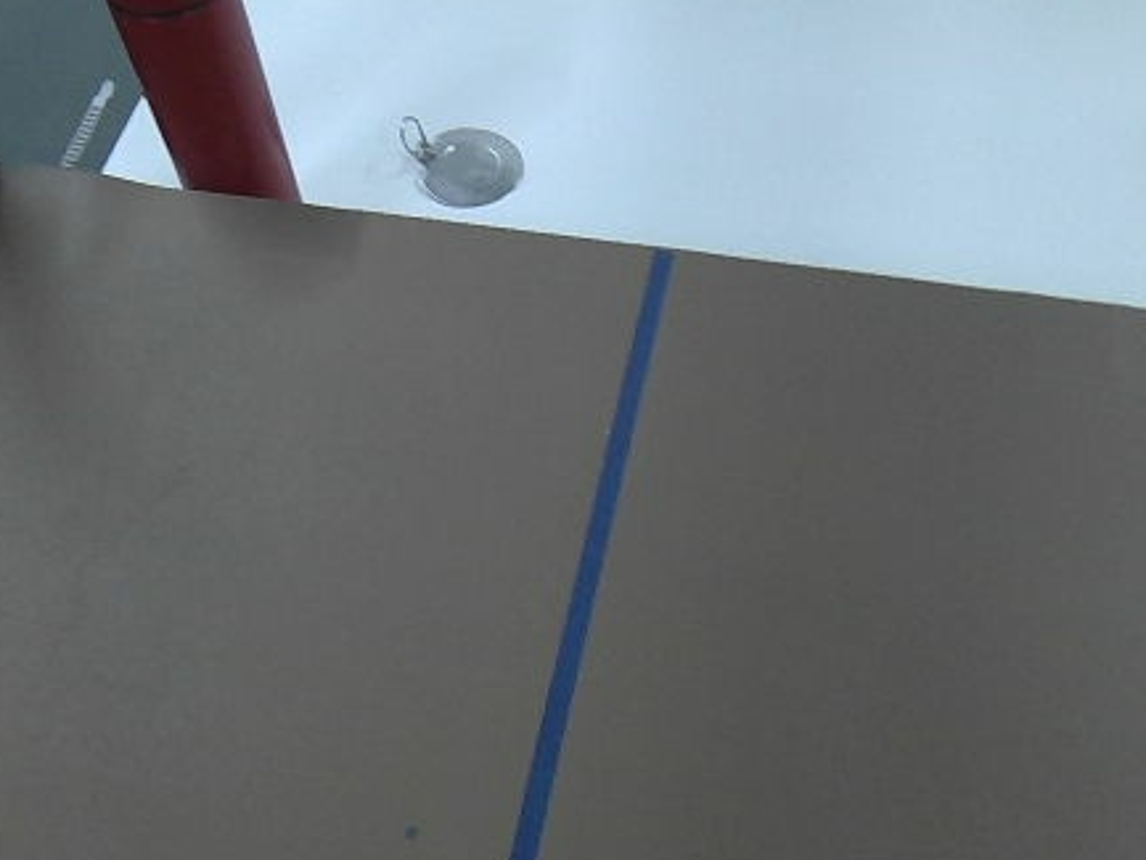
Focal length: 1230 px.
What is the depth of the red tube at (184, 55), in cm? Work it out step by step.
True span ≈ 6.1 cm
Endpoints: (135, 71), (251, 36)
Span in pixels = √((251 − 135)² + (71 − 36)²) = 121 px
Depth = focal length × true span / span in pixels = 1230 × 6.1 / 121 = 62.0 cm
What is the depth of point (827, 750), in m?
0.472
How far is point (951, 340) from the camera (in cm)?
56.1
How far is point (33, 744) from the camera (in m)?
0.502
